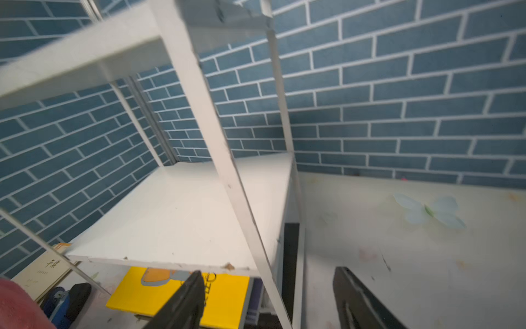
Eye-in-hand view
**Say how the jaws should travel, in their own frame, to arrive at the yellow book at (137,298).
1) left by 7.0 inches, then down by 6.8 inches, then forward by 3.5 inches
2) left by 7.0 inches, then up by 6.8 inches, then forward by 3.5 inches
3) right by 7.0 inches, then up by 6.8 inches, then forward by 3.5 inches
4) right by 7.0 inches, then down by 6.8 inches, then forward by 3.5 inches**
1

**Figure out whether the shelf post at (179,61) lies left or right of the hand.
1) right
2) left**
2

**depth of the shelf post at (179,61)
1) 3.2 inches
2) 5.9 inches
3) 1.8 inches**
1

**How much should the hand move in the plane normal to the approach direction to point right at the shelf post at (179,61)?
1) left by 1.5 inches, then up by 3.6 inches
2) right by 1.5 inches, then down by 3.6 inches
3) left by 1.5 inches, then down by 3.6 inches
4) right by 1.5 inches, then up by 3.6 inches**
1

